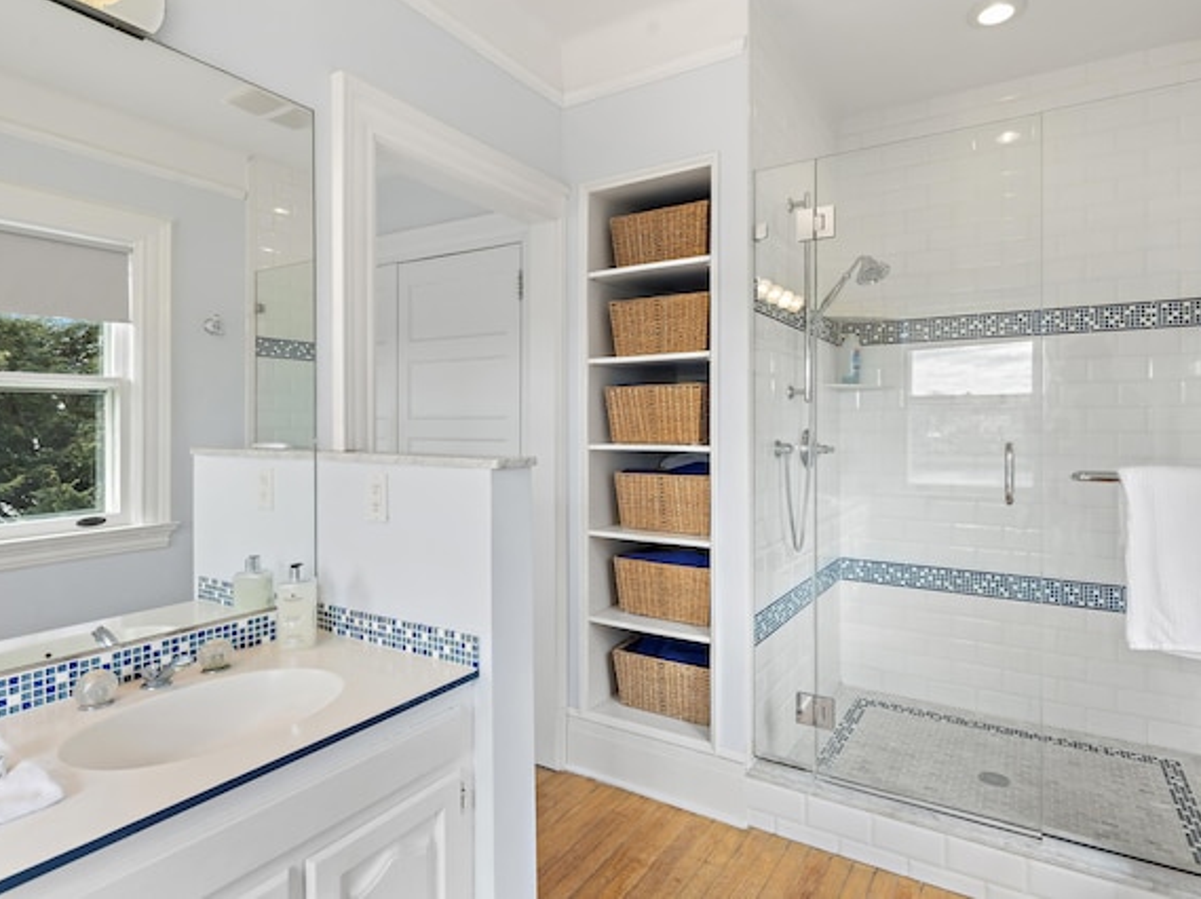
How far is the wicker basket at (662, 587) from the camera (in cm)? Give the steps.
Endpoints: (613, 583), (710, 597)
Physical size ~ 35.3 cm
Size in pixels = sqrt((710 - 613)**2 + (597 - 583)**2) = 98 px
Focal length ~ 660 px
Depth = focal length * physical size / size in pixels = 660 * 35.3 / 98 = 237.7 cm
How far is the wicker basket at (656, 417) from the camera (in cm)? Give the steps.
Endpoints: (604, 411), (708, 411)
Physical size ~ 37.0 cm
Size in pixels = 708 - 604 = 104 px
Depth = focal length * physical size / size in pixels = 660 * 37.0 / 104 = 234.8 cm
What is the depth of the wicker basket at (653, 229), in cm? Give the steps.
Endpoints: (610, 243), (710, 226)
Physical size ~ 36.0 cm
Size in pixels = sqrt((710 - 610)**2 + (243 - 226)**2) = 101 px
Depth = focal length * physical size / size in pixels = 660 * 36.0 / 101 = 235.2 cm
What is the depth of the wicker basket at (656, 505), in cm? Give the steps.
Endpoints: (615, 501), (710, 506)
Physical size ~ 34.3 cm
Size in pixels = sqrt((710 - 615)**2 + (506 - 501)**2) = 95 px
Depth = focal length * physical size / size in pixels = 660 * 34.3 / 95 = 238.3 cm
